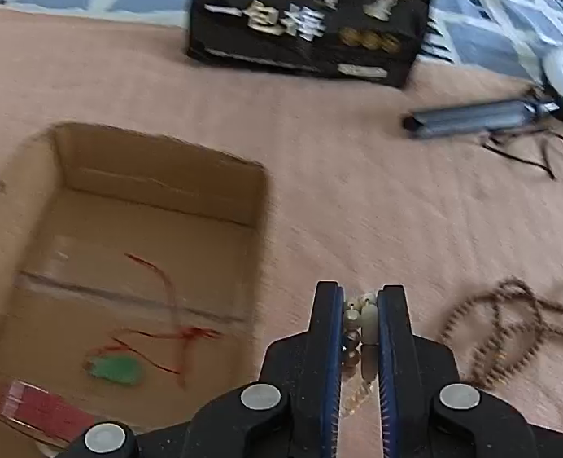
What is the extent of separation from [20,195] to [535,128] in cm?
50.5

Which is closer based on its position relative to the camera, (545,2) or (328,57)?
(328,57)

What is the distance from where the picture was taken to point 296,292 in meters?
0.338

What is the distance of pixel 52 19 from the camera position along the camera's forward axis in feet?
1.559

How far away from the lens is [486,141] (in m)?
0.470

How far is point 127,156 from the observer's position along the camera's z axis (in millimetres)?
330

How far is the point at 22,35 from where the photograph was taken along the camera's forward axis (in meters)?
0.450

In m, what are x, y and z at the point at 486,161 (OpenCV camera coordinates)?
(0.197, -0.063, 0.451)

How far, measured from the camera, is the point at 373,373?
0.377 feet

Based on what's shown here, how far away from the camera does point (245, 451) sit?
0.069 m

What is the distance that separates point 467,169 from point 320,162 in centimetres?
14.0

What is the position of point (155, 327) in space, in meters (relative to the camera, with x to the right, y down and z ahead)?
(-0.078, 0.061, 0.301)

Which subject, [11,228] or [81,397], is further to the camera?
[11,228]

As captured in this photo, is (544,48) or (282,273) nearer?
(282,273)

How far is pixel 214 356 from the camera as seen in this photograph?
297 millimetres

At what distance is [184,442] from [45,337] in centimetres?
24.7

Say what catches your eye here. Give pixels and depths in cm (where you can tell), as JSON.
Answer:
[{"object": "red cord", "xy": [194, 332]}, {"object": "open cardboard box", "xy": [157, 178], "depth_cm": 34.1}, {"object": "pearl necklace", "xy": [358, 321]}]

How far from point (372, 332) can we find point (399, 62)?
1.359 feet
